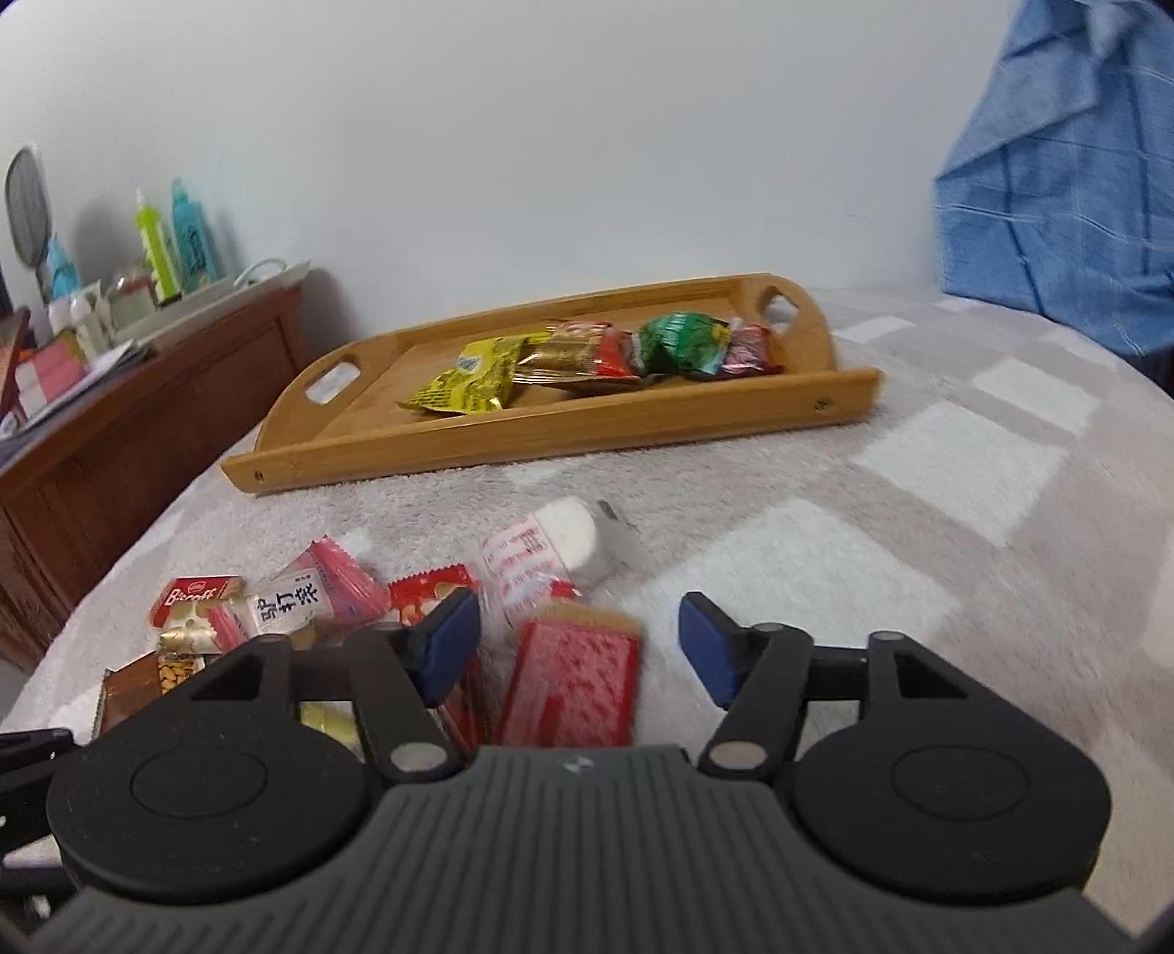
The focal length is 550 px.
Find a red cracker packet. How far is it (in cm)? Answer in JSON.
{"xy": [573, 690], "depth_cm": 14.3}
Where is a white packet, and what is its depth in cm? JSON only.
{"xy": [544, 544], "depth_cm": 18.9}
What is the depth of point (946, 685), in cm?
6.7
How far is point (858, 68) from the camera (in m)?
0.44
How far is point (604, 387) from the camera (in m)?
0.29
